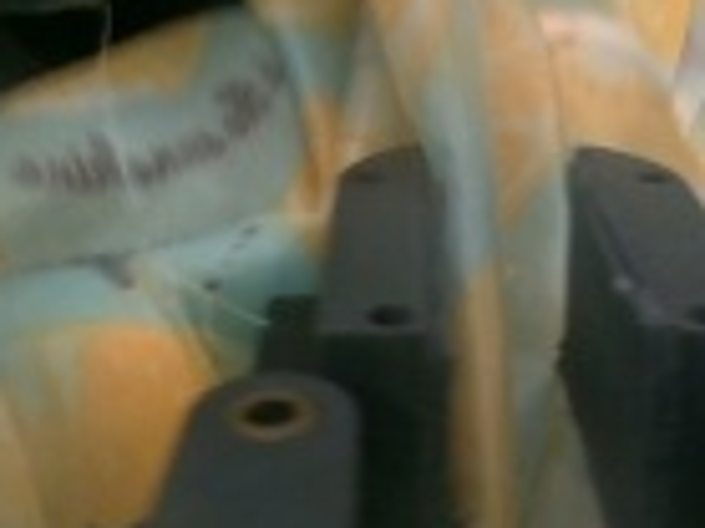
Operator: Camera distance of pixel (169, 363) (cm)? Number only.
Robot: 9.2
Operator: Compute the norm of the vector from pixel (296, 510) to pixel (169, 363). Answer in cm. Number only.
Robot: 3.3
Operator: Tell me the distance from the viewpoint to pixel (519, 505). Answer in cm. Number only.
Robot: 8.8
